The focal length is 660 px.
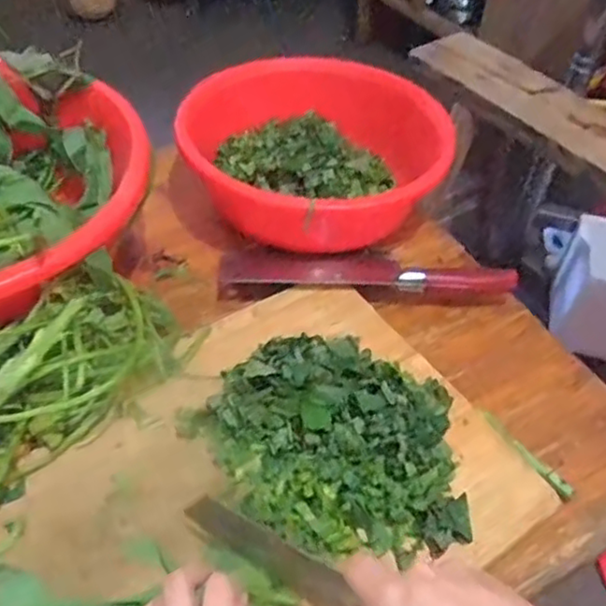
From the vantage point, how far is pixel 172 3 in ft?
8.199

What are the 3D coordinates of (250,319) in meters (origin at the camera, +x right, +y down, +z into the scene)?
(-0.051, 0.016, 0.637)

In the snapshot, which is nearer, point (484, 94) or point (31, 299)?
point (31, 299)

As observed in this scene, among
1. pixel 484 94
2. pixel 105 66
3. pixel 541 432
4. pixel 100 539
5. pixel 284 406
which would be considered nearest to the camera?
pixel 100 539

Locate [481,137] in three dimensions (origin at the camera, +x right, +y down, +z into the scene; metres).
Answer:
(0.386, -0.357, 1.423)

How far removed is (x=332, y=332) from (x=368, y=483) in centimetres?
17.2

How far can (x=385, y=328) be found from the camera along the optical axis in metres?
0.638

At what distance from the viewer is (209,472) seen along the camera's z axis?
0.522 m

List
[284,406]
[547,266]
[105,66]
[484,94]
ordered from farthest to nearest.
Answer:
[105,66]
[547,266]
[484,94]
[284,406]

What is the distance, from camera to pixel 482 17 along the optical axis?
201.4 cm

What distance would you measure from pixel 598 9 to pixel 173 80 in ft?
5.884

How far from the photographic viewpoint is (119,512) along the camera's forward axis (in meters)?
0.497

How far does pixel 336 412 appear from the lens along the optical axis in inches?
20.78

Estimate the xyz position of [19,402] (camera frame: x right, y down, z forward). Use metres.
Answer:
(-0.222, 0.078, 0.515)

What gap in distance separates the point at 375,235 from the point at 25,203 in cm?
37.2

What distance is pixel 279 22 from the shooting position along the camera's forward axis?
8.288ft

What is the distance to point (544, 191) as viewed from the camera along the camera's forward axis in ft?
4.762

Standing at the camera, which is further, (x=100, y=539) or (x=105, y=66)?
(x=105, y=66)

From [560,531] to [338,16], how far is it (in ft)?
7.653

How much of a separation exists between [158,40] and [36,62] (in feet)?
6.460

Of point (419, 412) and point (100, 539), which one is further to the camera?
point (419, 412)

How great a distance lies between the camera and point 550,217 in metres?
1.487

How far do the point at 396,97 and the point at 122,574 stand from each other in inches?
24.51
